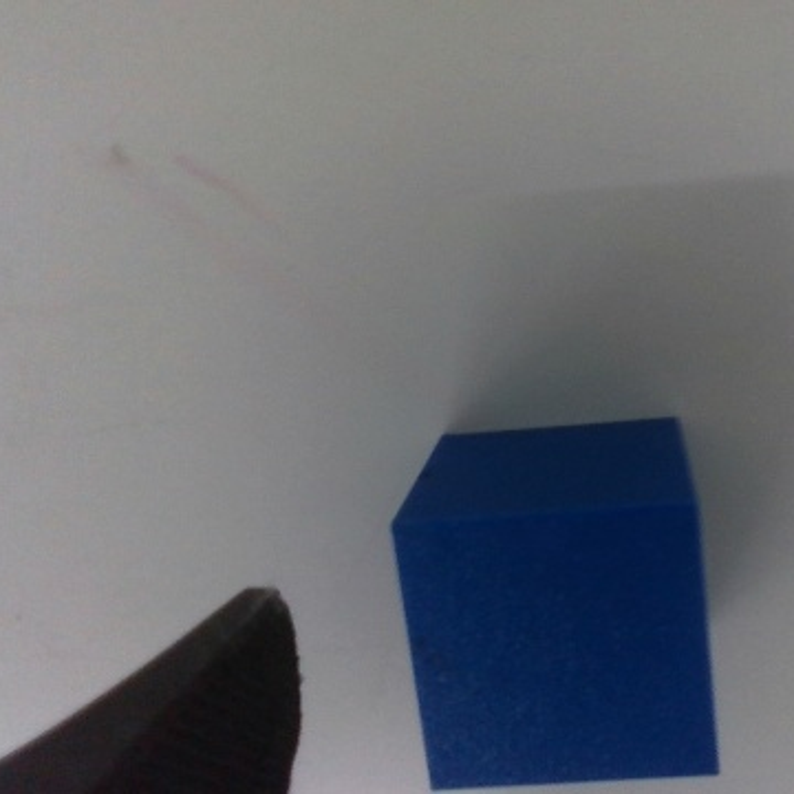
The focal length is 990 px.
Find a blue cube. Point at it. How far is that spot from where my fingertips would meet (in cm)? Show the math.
Where the fingertips would meet: pixel (593, 671), depth ≈ 11.9 cm
Blue cube: pixel (550, 559), depth ≈ 15.9 cm
Ahead = object depth - fingertip depth = 15.9 - 11.9 = 4.0 cm
Right of the fingertips ≈ -0.4 cm
Down from the fingertips ≈ -0.7 cm
Total distance = √(ahead² + right² + down²) = √(4.0² + (-0.4)² + (-0.7)²) = 4.1 cm
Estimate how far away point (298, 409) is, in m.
0.208
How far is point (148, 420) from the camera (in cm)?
21.1
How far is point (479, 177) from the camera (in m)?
0.193
